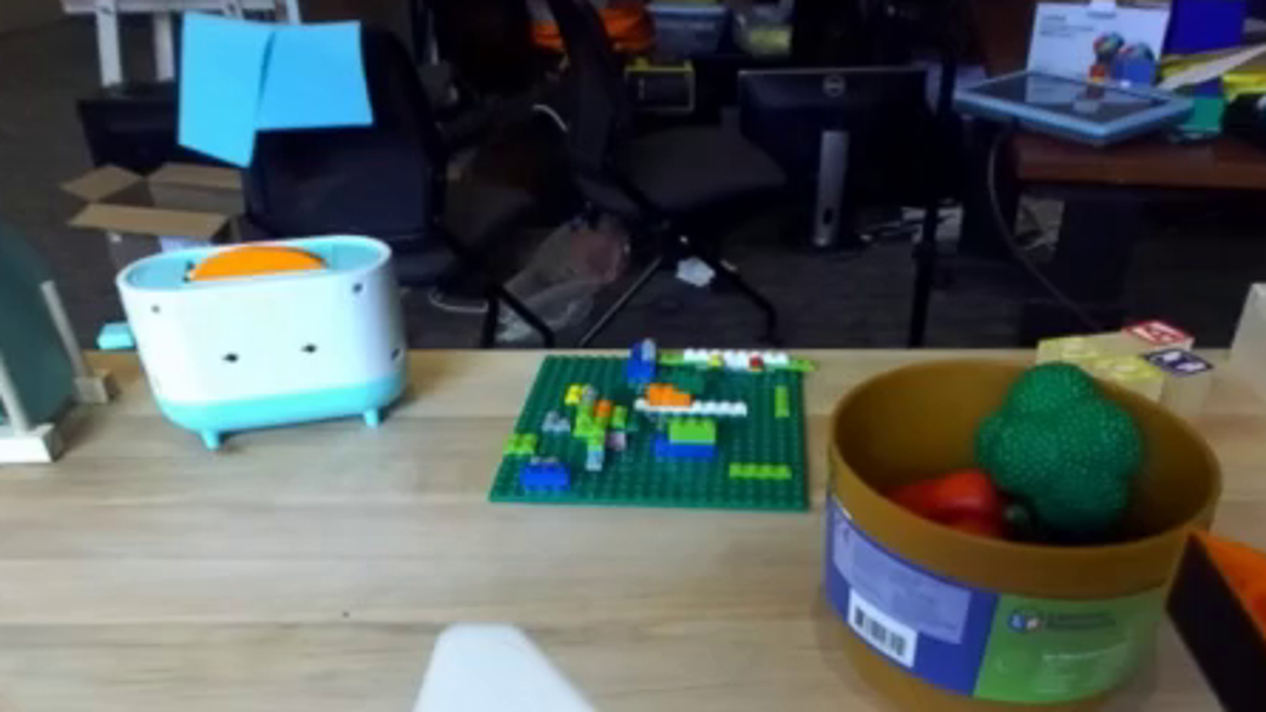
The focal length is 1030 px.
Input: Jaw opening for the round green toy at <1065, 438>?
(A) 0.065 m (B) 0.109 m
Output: (A) 0.065 m
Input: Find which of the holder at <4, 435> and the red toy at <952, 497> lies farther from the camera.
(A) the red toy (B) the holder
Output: (B) the holder
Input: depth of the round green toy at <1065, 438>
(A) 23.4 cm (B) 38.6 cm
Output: (B) 38.6 cm
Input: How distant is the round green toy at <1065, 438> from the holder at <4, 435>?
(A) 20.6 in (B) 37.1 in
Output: (A) 20.6 in
